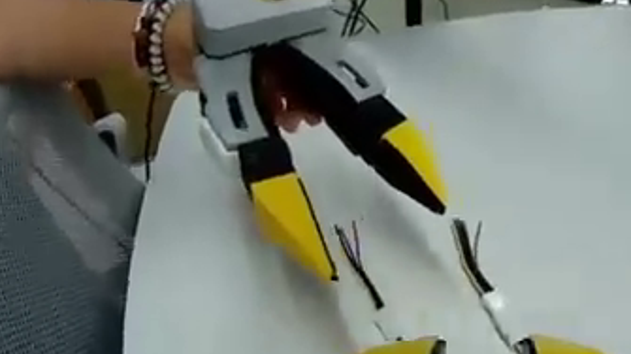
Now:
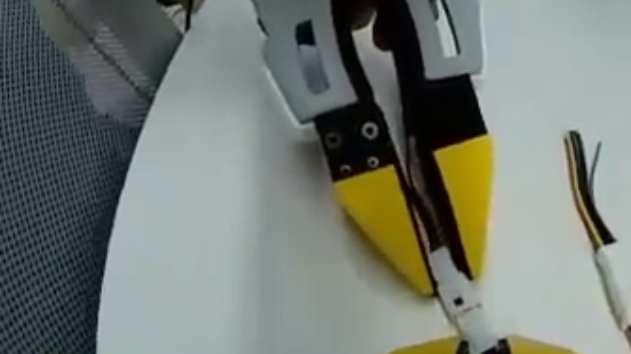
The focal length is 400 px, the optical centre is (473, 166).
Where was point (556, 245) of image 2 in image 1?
[452, 304]
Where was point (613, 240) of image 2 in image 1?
[494, 290]
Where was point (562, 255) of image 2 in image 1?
[457, 310]
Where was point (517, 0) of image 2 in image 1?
hidden
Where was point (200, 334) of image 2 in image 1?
out of view
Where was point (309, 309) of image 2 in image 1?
out of view
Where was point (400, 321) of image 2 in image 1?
out of view
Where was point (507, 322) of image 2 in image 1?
out of view
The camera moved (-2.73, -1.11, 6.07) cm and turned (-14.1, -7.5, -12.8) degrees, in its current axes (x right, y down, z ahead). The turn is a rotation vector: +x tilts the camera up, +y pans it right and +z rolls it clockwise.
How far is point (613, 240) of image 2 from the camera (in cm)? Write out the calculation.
In image 1: (494, 290)
Lens distortion: too large to triangulate
Depth: about 15.4 cm
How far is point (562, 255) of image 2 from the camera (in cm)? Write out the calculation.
In image 1: (457, 310)
Lens distortion: too large to triangulate
Depth: about 15.3 cm
